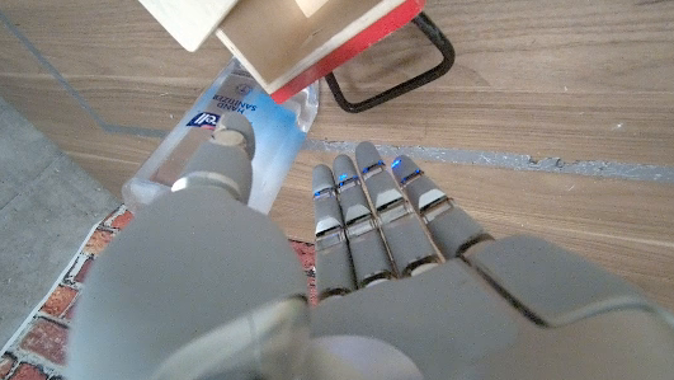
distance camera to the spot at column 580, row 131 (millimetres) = 259
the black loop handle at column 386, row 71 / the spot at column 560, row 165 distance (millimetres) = 196
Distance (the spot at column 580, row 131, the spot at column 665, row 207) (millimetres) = 132
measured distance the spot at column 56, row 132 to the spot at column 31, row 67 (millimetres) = 176
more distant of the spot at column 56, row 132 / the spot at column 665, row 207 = spot at column 56, row 132
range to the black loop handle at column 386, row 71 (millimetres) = 275
